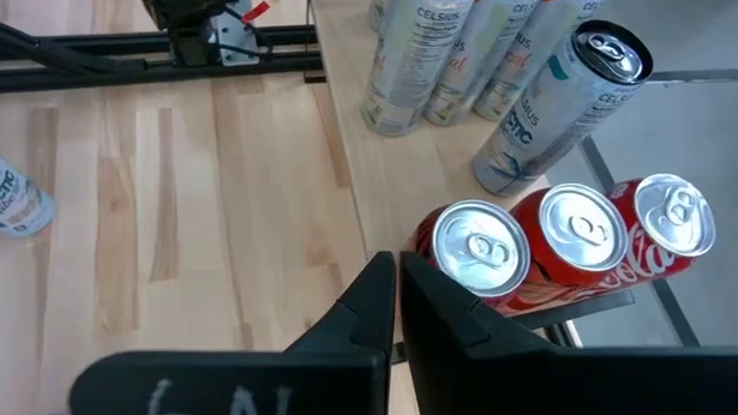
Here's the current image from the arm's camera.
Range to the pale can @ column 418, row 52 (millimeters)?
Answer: 277 millimeters
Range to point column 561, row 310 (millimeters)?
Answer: 295 millimeters
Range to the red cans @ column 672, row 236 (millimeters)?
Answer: 227 millimeters
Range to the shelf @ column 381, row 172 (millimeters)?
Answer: 357 millimeters
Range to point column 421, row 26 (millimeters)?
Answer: 257 millimeters
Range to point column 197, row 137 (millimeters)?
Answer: 503 millimeters
